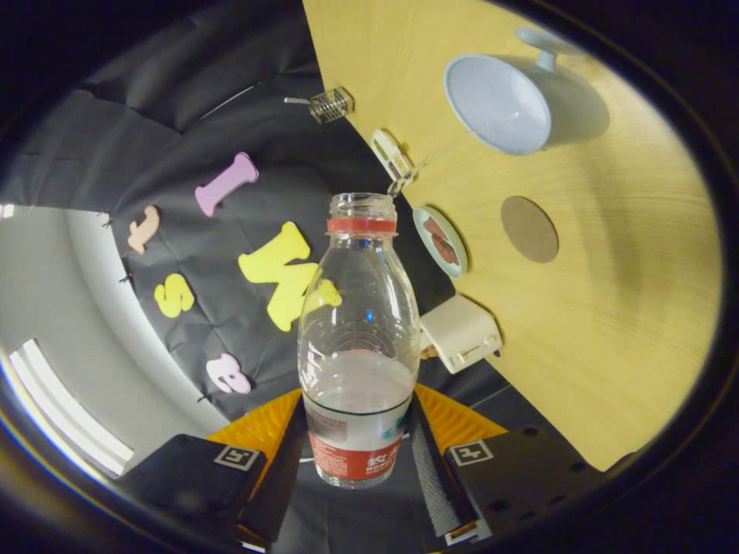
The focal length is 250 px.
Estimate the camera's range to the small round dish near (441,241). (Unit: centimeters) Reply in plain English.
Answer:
Somewhere near 52.2 centimetres.
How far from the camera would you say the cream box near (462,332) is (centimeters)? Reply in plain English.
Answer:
About 49.5 centimetres.
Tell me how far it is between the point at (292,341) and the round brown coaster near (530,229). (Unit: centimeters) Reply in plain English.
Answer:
roughly 80.9 centimetres
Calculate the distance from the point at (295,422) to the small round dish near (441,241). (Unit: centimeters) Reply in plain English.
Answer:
Straight line: 49.3 centimetres.
